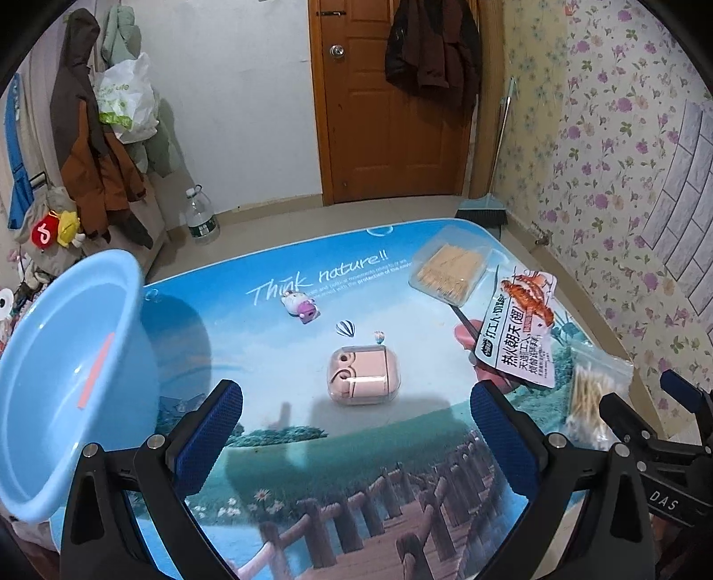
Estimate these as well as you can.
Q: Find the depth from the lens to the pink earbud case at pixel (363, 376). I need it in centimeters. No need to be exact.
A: 17cm
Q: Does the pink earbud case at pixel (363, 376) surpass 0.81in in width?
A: yes
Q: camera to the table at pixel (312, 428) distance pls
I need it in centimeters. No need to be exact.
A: 17cm
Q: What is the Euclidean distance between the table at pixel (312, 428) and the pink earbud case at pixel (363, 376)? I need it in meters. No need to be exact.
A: 0.05m
